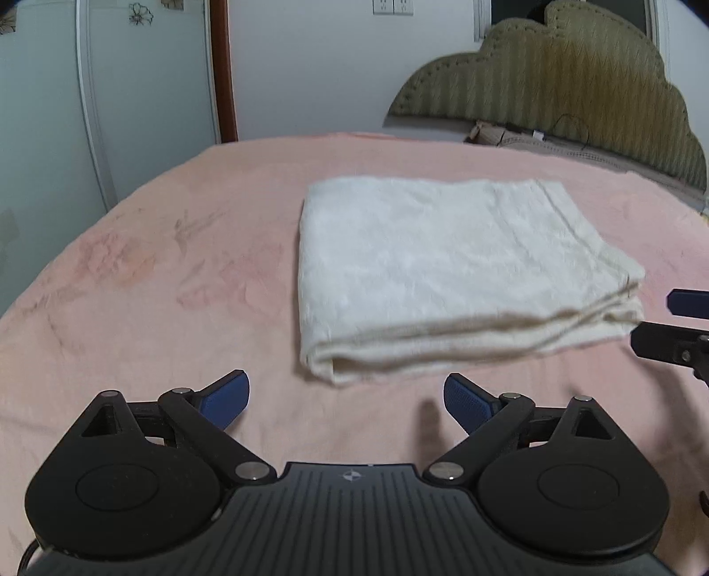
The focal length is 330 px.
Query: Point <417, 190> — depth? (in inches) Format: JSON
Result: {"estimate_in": 11.9}
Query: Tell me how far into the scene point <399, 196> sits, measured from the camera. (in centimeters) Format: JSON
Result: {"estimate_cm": 29.6}
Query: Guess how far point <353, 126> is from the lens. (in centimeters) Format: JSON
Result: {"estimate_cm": 135.2}
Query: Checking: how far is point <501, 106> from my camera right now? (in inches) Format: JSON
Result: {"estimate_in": 45.8}
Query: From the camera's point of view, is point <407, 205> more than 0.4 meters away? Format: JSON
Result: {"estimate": false}
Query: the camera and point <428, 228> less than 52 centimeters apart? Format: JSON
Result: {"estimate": true}
